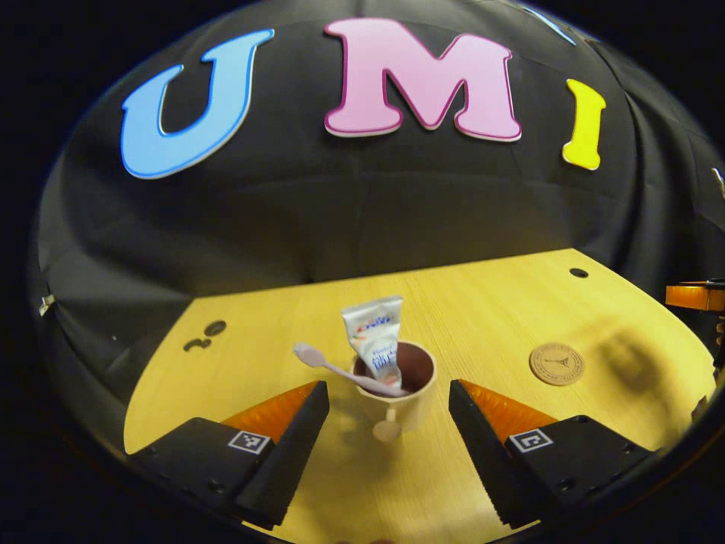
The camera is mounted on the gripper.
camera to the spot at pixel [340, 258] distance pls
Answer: 48.1 cm
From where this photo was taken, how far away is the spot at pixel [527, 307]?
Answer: 35.8 cm
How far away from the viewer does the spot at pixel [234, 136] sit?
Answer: 28.7 cm
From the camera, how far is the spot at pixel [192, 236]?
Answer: 39.0 cm
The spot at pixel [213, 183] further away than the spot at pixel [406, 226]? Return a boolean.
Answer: False
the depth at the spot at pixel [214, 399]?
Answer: 24.2 cm
